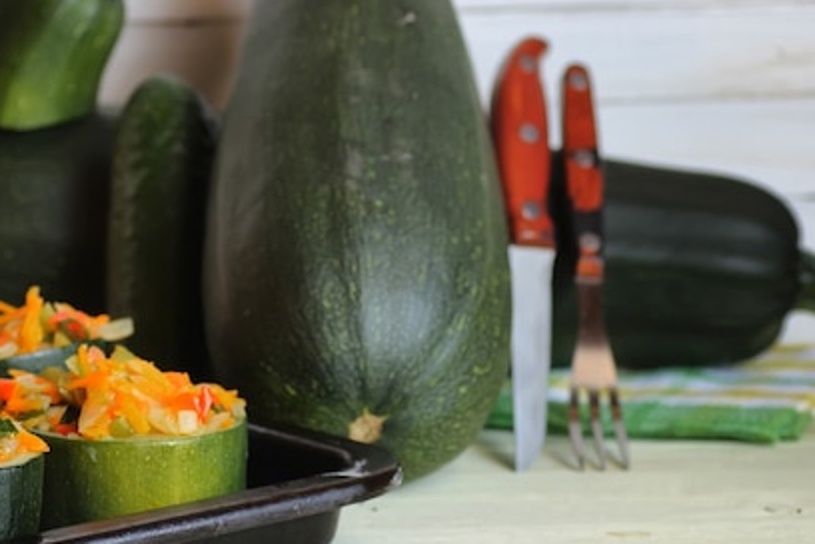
The green striped cloth appears at a camera distance of 1.40 metres.
The stuffed zucchini half near x=126, y=435 appears at a camera distance of 1.06 metres.
From the viewpoint of this photo, pixel x=144, y=273 is 1.33 metres away.
In this image, the depth of pixel x=726, y=29 is roughly 1.59 metres.
Measured from the camera, pixel x=748, y=163 sits behind the dark green zucchini near x=354, y=193 by 0.38 metres.
The knife with red handle appears at a camera distance of 1.33 metres.
